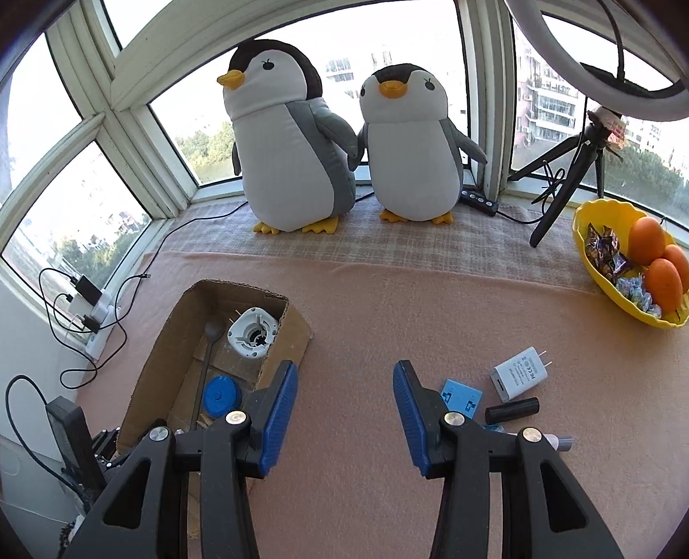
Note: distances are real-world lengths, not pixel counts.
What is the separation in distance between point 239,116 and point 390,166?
0.209 metres

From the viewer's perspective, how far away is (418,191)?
12.43 inches

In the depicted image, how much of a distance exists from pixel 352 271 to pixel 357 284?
21 millimetres

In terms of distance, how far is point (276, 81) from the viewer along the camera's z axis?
0.252 meters

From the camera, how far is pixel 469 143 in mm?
269

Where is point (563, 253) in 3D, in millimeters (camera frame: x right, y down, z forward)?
(295, -42, 272)

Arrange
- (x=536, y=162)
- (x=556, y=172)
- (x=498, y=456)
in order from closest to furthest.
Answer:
(x=498, y=456) < (x=556, y=172) < (x=536, y=162)

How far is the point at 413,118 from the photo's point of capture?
0.822 ft

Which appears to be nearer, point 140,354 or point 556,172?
point 556,172

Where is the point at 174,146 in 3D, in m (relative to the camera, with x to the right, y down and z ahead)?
(-0.413, -0.336, 0.504)

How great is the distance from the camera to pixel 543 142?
28.2 centimetres

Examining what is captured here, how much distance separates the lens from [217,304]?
341 mm

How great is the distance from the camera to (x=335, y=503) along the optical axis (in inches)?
7.02

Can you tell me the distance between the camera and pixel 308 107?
287mm

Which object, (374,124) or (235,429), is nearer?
(235,429)

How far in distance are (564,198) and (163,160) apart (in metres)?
0.773

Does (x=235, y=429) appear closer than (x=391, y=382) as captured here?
Yes

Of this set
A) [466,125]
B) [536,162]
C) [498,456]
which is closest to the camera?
[498,456]

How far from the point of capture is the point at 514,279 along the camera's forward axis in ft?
0.899

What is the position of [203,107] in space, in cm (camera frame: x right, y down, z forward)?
(-28.7, -36.0, 41.5)

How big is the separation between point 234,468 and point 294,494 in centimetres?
20.6

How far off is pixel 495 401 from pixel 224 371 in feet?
0.962

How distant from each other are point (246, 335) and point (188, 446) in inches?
7.82
